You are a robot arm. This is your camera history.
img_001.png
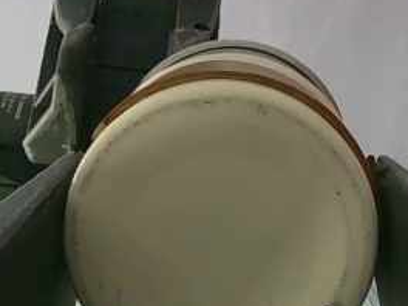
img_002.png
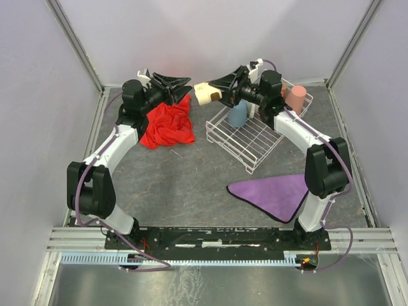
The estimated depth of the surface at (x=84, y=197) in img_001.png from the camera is 12.1 cm.
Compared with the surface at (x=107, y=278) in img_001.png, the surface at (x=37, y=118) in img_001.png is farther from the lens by 12.6 cm.
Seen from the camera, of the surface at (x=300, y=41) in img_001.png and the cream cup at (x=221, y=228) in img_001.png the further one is the surface at (x=300, y=41) in img_001.png.
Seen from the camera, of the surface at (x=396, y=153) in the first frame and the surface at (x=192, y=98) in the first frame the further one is the surface at (x=396, y=153) in the first frame.
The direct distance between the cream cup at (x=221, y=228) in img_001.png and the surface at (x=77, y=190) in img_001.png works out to 2.9 cm.
